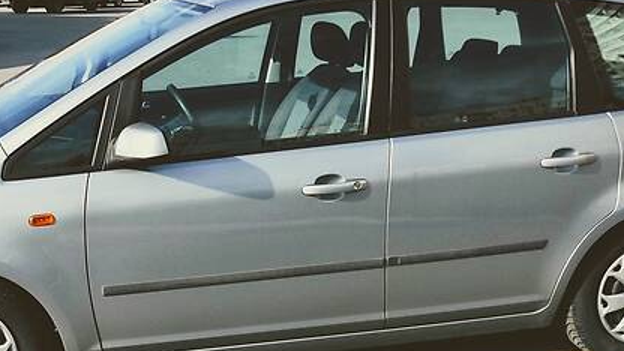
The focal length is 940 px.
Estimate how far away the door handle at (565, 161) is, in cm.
345.4
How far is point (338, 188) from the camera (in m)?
3.224
